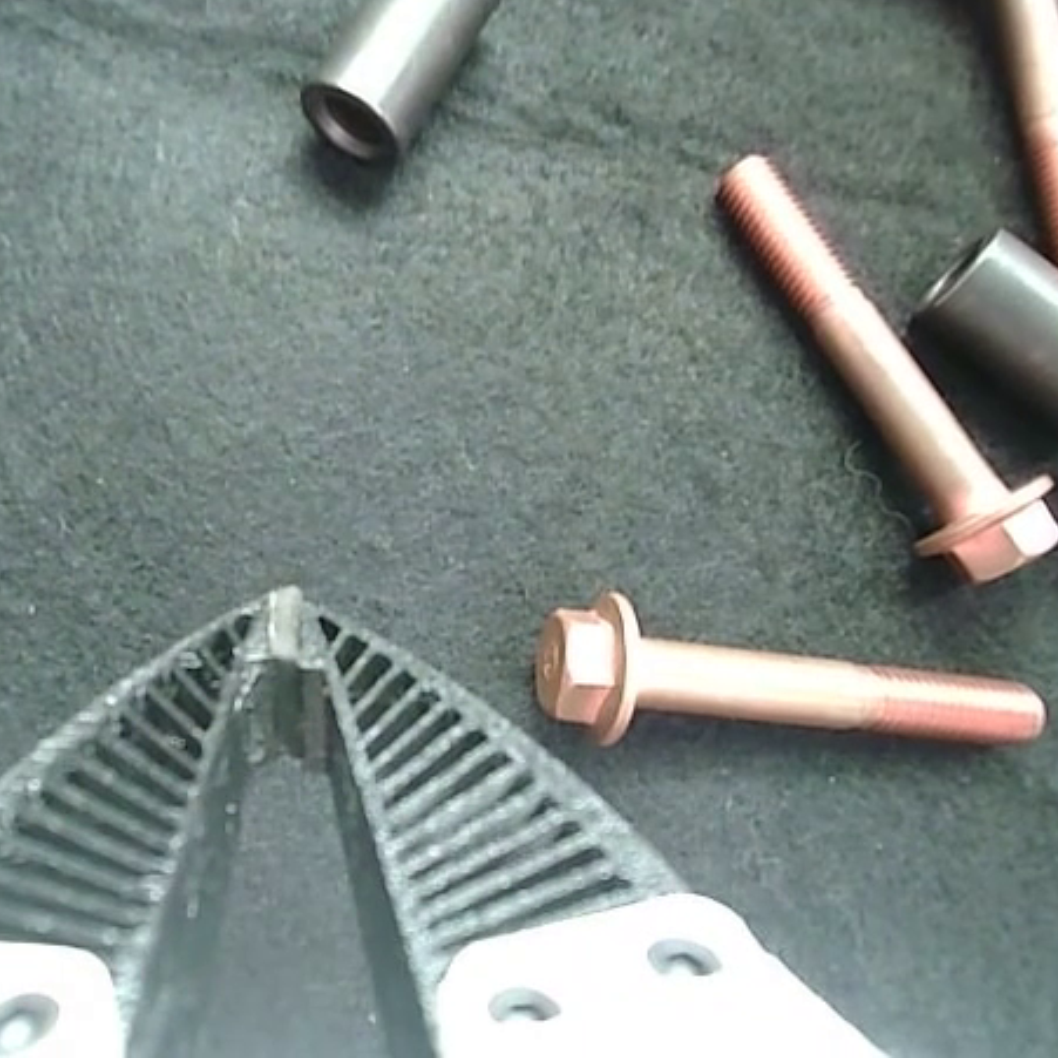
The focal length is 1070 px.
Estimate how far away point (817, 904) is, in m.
0.147
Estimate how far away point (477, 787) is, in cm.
9.6
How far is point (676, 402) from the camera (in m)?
0.163
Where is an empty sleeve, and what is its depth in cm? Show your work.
Location: (402, 45)
Opposite edges: (358, 11), (453, 76)
Span in pixels = sqrt((453 - 358)^2 + (76 - 11)^2) = 115 px
Actual span: about 1.7 cm
Depth = focal length * actual span / span in pixels = 1070 * 1.7 / 115 = 15.8 cm
